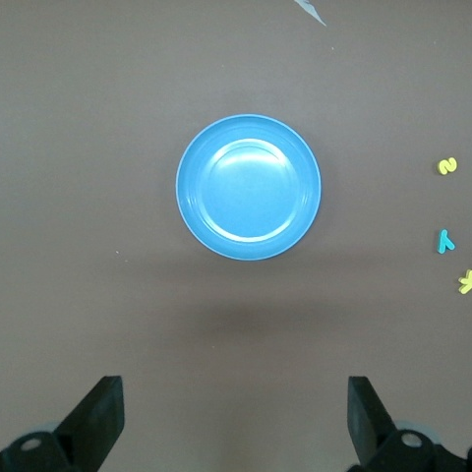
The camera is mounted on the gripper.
Operator: How far forward must the end effector still travel before its fingertips come level with the blue plate at <248, 174>, in metres? Round it. Format: JSON
Robot: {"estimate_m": 0.38}
Operator: In the wrist camera, up or down from the end effector centerline, how far is the blue plate at <248, 174>, in metres? Round it. Format: JSON Count up as positive.
Robot: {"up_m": 0.12}
